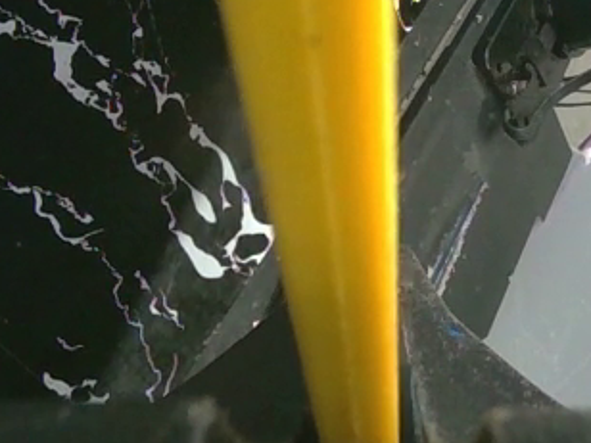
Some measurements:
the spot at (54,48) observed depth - 267 mm
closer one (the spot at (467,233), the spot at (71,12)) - the spot at (71,12)
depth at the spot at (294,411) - 79 mm
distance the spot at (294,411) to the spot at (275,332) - 23 mm
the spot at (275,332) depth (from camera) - 102 mm
